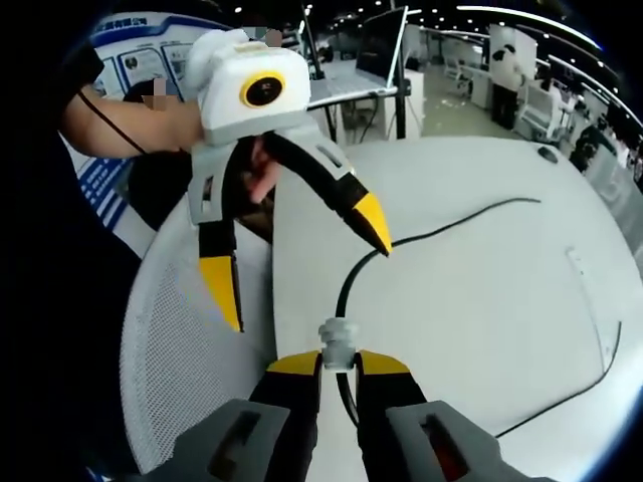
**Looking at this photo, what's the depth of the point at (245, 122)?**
The camera depth at the point at (245, 122) is 11 cm.

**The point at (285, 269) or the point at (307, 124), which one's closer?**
Comparing the point at (307, 124) with the point at (285, 269), the nearer to the camera is the point at (307, 124).

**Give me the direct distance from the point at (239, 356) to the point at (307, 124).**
Taking depth into account, the point at (239, 356) and the point at (307, 124) are 29 cm apart.

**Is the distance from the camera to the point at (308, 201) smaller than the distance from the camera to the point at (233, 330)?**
No

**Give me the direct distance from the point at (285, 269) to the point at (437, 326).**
Measured in 3D, the distance from the point at (285, 269) to the point at (437, 326) is 23 cm.

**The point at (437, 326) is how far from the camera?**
In camera coordinates, the point at (437, 326) has a depth of 24 cm.

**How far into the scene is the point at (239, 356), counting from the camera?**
The point at (239, 356) sits 24 cm from the camera.

